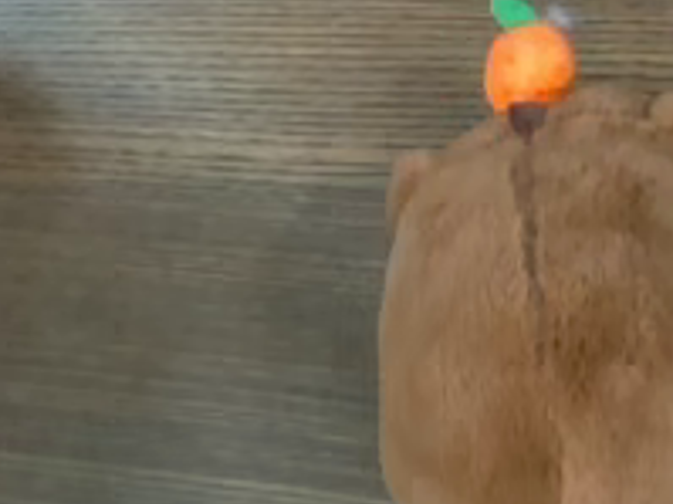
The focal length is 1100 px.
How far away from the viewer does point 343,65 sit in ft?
1.03

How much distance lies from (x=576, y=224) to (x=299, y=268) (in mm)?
109

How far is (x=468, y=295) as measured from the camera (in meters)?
0.21

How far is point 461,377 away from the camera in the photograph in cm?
21.3

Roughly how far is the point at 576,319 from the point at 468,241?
0.092 ft

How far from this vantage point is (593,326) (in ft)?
0.67

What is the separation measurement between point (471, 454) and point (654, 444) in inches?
1.36

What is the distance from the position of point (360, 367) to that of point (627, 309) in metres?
0.11

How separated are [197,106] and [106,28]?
3.7cm

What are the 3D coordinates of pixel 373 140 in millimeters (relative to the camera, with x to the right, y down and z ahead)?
(10, -30, 309)

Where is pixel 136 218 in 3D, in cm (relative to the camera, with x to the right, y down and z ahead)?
(-5.7, -0.9, 31.8)

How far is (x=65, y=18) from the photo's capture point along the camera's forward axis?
13.08 inches

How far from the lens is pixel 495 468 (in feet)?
0.69

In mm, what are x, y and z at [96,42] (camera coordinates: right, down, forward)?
(-70, -61, 329)

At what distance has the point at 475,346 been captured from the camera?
211mm

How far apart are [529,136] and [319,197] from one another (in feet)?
0.27

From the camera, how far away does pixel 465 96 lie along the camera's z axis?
1.006 ft

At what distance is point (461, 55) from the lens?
309mm
